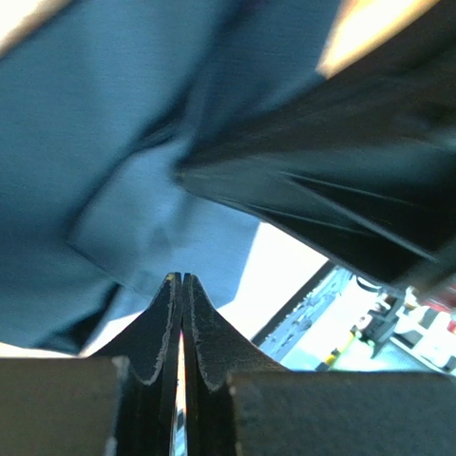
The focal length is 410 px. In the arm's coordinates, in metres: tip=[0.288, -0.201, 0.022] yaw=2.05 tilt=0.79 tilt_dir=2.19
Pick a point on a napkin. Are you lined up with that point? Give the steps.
Napkin: pixel (11, 180)
Spot straight below the gripper: (152, 258)
Gap right in the image: about -0.040 m
Gap up in the image: about 0.057 m
Image right, in the arm's axes = (cos(yaw), sin(yaw)) = (cos(2.05), sin(2.05)) = (-0.461, 0.887)
Image up, in the arm's axes = (-sin(yaw), cos(yaw)) = (-0.887, -0.461)
Move = gap right * image right + gap up * image up = -0.040 * (-0.461, 0.887) + 0.057 * (-0.887, -0.461) = (-0.032, -0.062) m
Target = tip + move = (0.288, -0.201) + (-0.032, -0.062) = (0.256, -0.263) m
Length of the move = sqrt((-0.032)^2 + (-0.062)^2) = 0.070 m
Lined up (within 0.02 m)? 0.070 >= 0.02, so no
